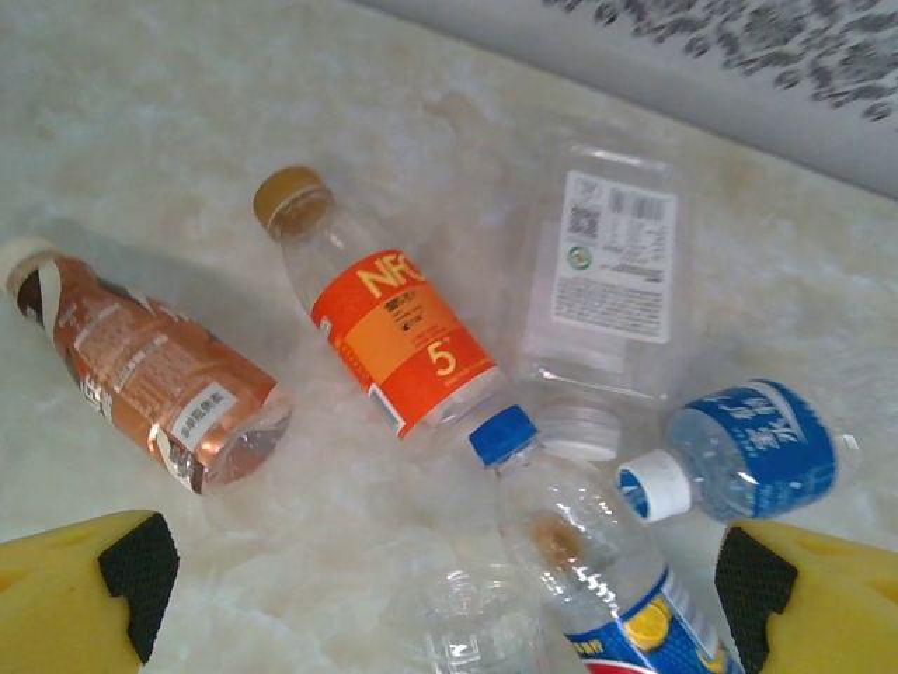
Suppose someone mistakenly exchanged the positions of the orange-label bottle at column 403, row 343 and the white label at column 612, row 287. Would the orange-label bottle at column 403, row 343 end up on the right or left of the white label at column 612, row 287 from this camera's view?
Right
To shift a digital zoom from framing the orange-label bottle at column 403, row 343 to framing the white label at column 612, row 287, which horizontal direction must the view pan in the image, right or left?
Right
